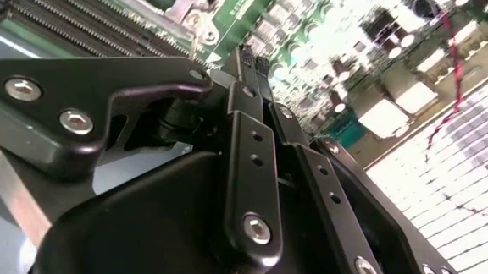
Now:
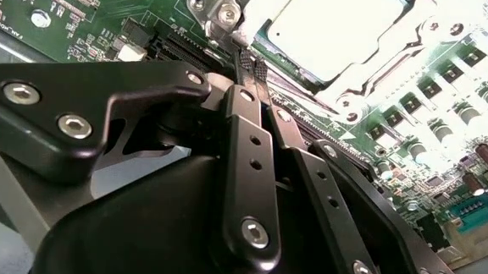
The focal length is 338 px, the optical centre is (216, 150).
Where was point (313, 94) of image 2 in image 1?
[163, 12]
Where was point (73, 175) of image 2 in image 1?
on the gripper
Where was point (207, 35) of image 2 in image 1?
out of view
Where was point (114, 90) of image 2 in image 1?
on the gripper
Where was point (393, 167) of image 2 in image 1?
hidden
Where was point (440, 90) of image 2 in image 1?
[275, 3]
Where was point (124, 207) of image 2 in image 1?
on the gripper
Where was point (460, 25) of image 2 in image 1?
out of view
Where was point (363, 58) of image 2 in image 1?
out of view
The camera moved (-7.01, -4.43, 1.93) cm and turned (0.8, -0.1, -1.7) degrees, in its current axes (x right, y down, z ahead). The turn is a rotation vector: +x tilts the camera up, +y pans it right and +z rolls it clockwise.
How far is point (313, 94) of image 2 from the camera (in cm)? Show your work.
Match in image 1: (163, 12)
Lens distortion: small
Corrected for the turn = (163, 12) rotated by (-0.8, 0.1, 1.7) degrees = (168, 16)
Parallax in x = 168 - 313 = -145 px
Pixels from centre = 168 - 216 = -48 px
Depth = (focal length × move right - pixels from centre × move ahead) / parallax = (338 × (-7.01) - (-48) × 1.93) / (-145) = (-2369.38 - (-92.64)) / (-145) = -2276.74 / (-145) = 15.7 cm
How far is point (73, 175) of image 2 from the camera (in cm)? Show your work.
Match in image 1: it moves with the camera, so can't triangulate
Depth by eye ≈ 7.4 cm
